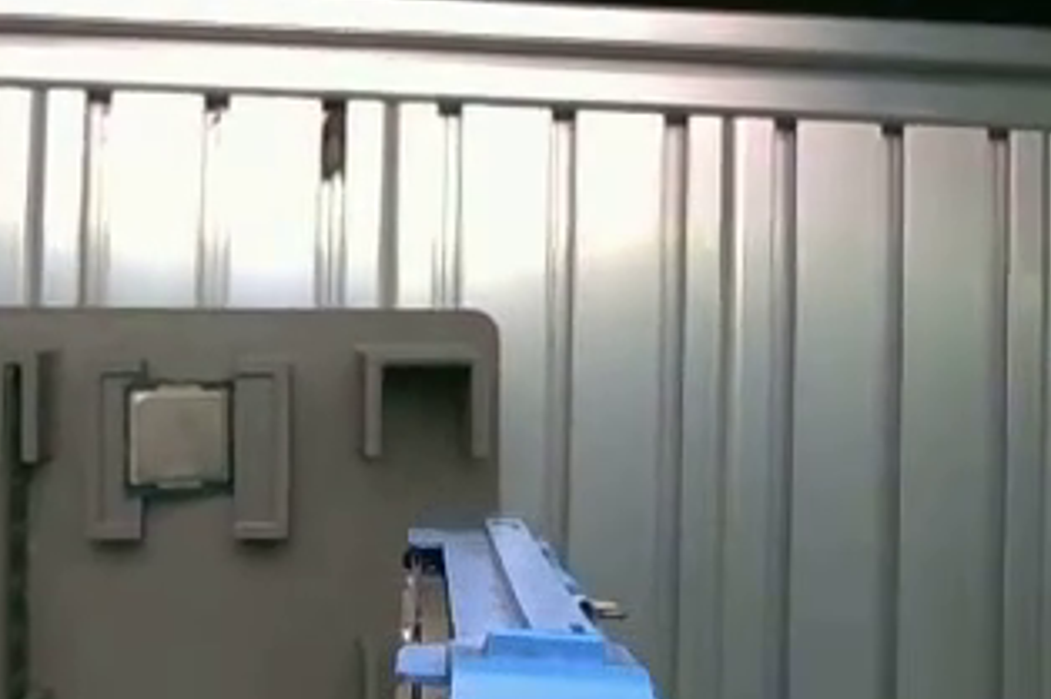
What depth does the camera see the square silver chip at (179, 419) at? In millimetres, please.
~431mm
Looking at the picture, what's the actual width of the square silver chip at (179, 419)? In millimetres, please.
~32mm
